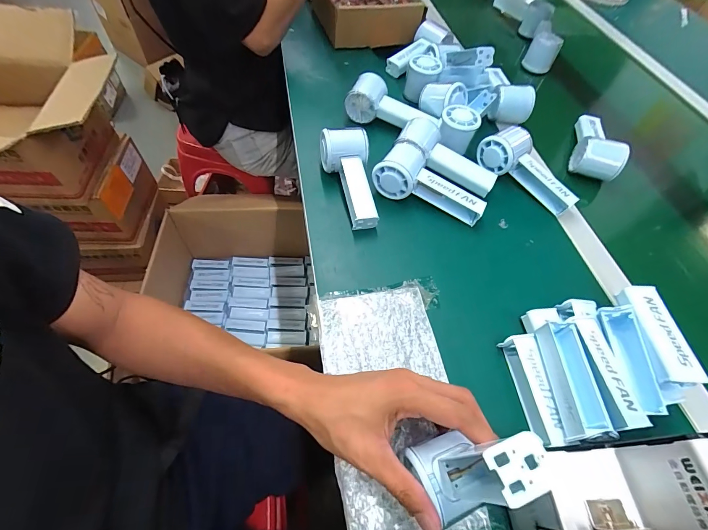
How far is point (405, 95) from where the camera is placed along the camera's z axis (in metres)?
0.63

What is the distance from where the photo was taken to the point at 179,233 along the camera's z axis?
35.65 inches

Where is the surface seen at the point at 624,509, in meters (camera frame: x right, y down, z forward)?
(0.178, 0.161, 0.225)

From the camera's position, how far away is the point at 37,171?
59.5cm

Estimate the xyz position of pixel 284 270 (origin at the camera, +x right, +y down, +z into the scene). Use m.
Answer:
(-0.207, 0.017, 0.997)

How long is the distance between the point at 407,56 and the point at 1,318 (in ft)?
2.24

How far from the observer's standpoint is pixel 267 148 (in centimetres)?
82.3

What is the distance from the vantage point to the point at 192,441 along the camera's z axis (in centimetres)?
40.8

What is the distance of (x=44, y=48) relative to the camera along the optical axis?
2.041 feet

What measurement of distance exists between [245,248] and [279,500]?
63.3 cm

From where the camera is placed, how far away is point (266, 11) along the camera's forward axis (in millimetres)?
592

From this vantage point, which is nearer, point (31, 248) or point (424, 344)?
point (31, 248)

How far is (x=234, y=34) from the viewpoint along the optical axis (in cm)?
52.4

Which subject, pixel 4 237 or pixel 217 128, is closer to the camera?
pixel 4 237

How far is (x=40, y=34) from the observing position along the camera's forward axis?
616mm

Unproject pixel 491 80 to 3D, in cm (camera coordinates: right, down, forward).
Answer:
(25.0, -33.7, 61.3)

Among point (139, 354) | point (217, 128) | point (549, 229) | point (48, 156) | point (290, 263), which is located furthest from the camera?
point (290, 263)

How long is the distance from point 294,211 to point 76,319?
1.959 ft

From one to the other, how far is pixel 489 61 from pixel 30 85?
869mm

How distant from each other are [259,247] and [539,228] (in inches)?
28.95

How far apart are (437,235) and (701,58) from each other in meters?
1.15

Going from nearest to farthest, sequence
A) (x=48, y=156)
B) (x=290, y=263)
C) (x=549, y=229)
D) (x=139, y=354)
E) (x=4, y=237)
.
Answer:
(x=4, y=237)
(x=139, y=354)
(x=549, y=229)
(x=48, y=156)
(x=290, y=263)

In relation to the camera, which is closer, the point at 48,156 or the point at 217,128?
the point at 48,156
